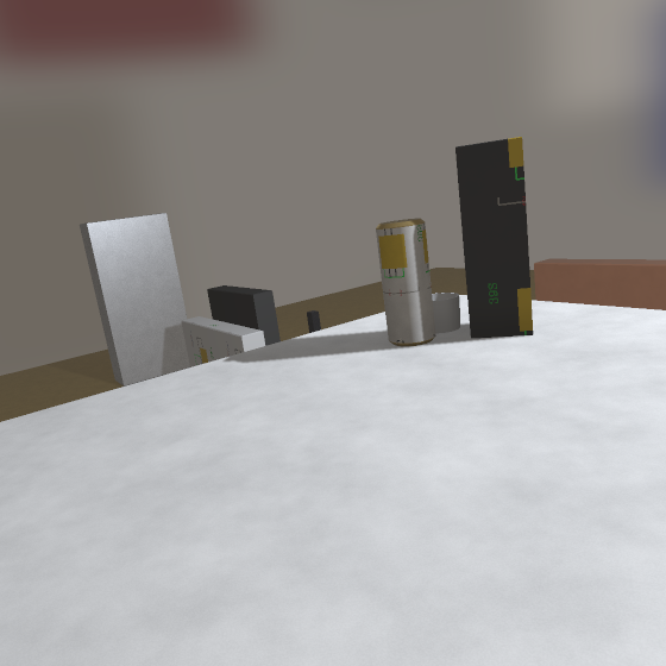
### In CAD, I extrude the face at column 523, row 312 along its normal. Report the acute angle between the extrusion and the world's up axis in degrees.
90

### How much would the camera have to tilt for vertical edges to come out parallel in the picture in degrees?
13

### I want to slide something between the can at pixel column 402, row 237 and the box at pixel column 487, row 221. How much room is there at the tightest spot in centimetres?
3.8

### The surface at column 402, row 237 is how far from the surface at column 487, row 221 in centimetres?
8.7

